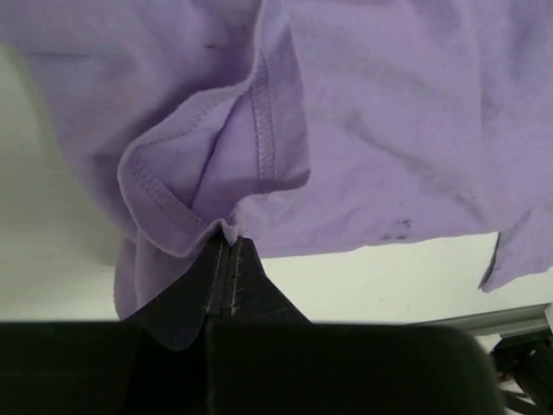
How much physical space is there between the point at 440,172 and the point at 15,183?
209 mm

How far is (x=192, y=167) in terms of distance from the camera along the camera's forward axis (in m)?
0.18

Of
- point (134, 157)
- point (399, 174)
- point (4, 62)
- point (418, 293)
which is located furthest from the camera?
point (418, 293)

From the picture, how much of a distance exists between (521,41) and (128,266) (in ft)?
0.72

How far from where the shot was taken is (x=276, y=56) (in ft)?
0.55

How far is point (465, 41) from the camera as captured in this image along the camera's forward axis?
19.7 cm

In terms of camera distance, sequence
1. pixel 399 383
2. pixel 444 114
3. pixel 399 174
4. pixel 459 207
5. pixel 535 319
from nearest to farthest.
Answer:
pixel 399 383 → pixel 444 114 → pixel 399 174 → pixel 459 207 → pixel 535 319

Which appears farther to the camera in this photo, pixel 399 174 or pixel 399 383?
pixel 399 174

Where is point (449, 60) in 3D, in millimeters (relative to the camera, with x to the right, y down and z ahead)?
(76, -65, 199)

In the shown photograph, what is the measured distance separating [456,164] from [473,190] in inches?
1.54

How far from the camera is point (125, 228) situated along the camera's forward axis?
0.617 feet

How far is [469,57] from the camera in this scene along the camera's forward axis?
203 millimetres

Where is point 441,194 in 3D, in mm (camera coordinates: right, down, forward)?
(99, -8, 278)

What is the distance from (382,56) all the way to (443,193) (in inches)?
4.81

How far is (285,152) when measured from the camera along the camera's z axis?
0.19 meters

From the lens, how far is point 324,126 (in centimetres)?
20.2

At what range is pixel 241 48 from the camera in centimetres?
16.1

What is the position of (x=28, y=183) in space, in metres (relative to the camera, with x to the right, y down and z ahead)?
(-0.096, -0.009, 0.168)

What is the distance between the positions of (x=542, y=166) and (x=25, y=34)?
0.31m

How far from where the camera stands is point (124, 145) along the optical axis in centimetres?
16.6

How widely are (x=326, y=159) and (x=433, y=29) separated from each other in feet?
0.23

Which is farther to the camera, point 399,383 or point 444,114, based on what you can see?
point 444,114

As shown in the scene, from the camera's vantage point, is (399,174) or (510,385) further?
(510,385)
